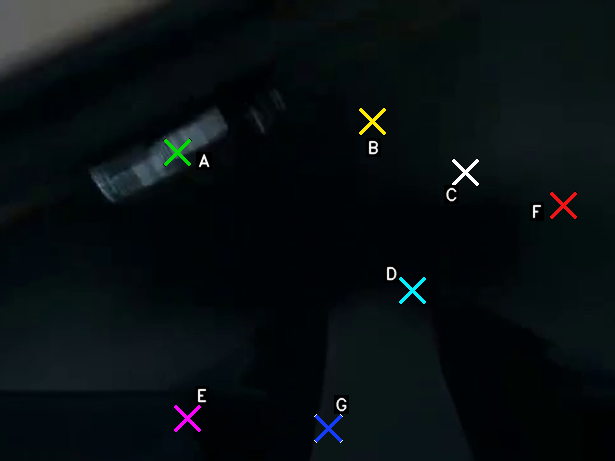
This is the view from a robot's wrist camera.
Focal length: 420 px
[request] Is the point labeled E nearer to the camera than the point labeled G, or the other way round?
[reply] Going with the point labeled E.
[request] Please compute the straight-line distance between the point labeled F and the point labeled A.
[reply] The distance is about 9.1 centimeters.
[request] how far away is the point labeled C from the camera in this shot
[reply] The depth is 9.5 centimeters.
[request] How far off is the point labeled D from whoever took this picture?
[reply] I'd estimate 10.2 centimeters.
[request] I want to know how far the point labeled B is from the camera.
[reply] The camera is 9.2 centimeters from the point labeled B.
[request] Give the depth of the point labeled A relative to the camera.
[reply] I'd estimate 9.2 centimeters.
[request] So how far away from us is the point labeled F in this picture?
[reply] Somewhere near 9.6 centimeters.
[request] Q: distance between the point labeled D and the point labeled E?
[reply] approx 7.7 centimeters
